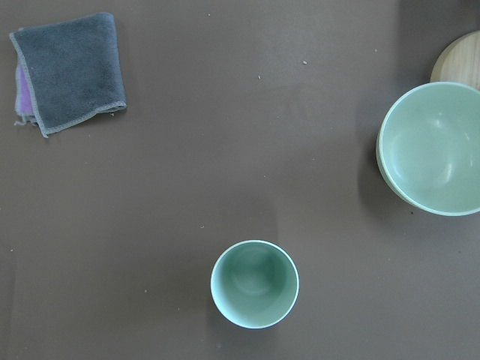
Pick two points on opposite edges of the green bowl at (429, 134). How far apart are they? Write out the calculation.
Physical span ≈ 12.7 cm
Edge pixels: (428, 84), (428, 211)
Span in the image = 211 - 84 = 127 px
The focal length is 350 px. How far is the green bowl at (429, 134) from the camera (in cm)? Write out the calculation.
Depth = focal length * physical span / span in the image = 350 * 12.7 / 127 = 35.0 cm
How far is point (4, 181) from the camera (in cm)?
41.0
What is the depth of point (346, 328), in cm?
37.7
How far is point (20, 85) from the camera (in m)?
0.42
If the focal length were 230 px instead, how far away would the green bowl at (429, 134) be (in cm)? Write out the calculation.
Depth = focal length * physical span / span in the image = 230 * 12.7 / 127 = 23.0 cm
